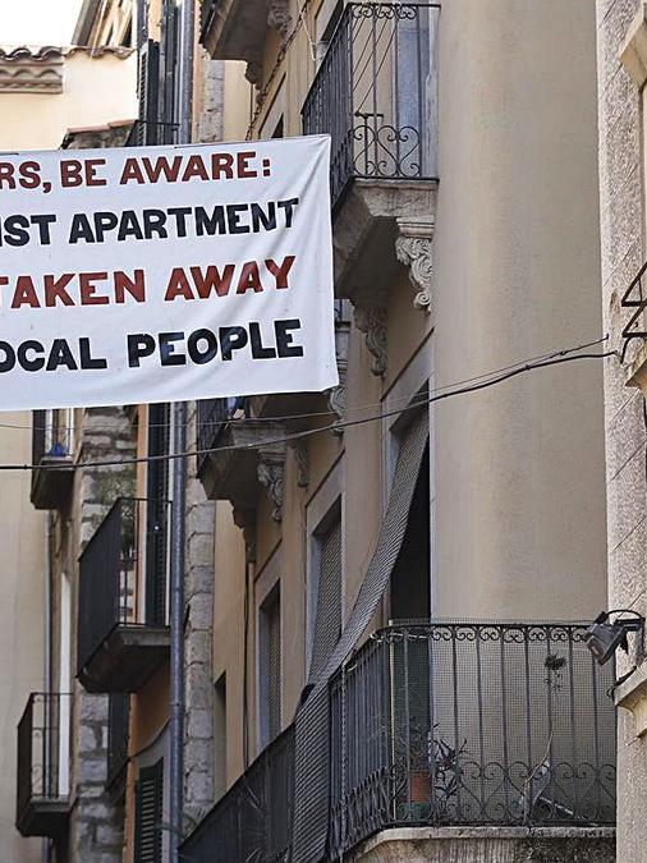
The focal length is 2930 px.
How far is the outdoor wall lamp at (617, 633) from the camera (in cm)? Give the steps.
Opposite edges: (636, 611), (597, 663)
Physical size ≈ 25.7 cm
Apparent size = √((636 - 597)² + (663 - 611)²) = 65 px
Depth = focal length · physical size / apparent size = 2930 · 25.7 / 65 = 1158.5 cm
